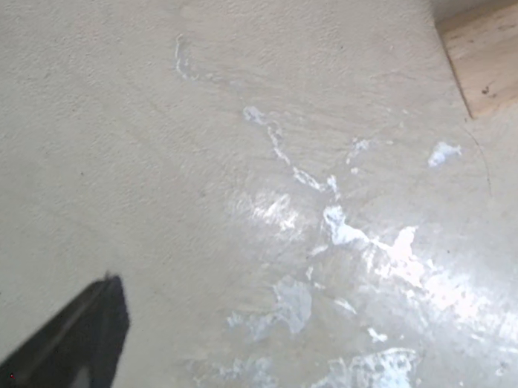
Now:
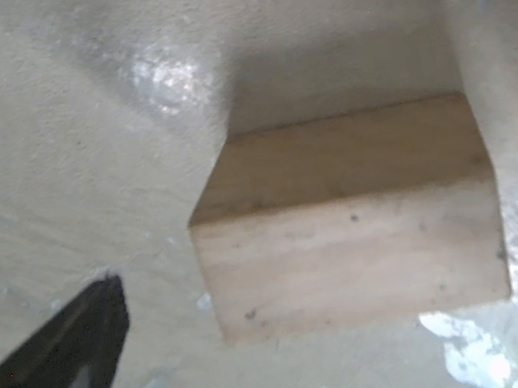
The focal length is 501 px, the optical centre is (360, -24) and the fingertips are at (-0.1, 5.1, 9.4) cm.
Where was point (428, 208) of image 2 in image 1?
out of view
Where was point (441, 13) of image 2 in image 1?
out of view
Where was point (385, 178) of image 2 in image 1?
out of view
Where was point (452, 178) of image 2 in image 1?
out of view
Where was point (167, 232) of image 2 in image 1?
[402, 105]
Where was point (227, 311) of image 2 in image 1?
[470, 90]
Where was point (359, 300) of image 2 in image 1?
out of view
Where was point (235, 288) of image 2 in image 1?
[473, 73]
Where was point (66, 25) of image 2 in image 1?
out of view
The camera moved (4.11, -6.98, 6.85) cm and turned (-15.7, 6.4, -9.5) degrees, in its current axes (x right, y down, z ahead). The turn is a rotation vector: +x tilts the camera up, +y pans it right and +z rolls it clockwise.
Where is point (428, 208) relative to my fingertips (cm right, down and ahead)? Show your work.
Match in image 1: out of view, so can't triangulate
Depth ~ 9.4 cm
Right of the camera ~ 1.3 cm
Down from the camera ~ 4.1 cm
Offset = (right, down, depth) - fingertips = (1.3, 4.1, 9.4) - (-0.1, 5.1, 9.4) = (1.4, -1.0, 0.0) cm
Between the fingers? yes
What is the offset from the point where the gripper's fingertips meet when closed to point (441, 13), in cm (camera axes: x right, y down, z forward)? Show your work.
Match in image 1: out of view, so can't triangulate
Depth ~ 11.5 cm
Right of the camera = (x - centre x) * depth / focal length = (441 - 360) * 11.5 / 501 = 1.9 cm
Down from the camera = (y - centre y) * depth / focal length = (13 - (-24)) * 11.5 / 501 = 0.8 cm
Offset = (right, down, depth) - fingertips = (1.9, 0.8, 11.5) - (-0.1, 5.1, 9.4) = (2.0, -4.3, 2.1) cm
Between the fingers? no
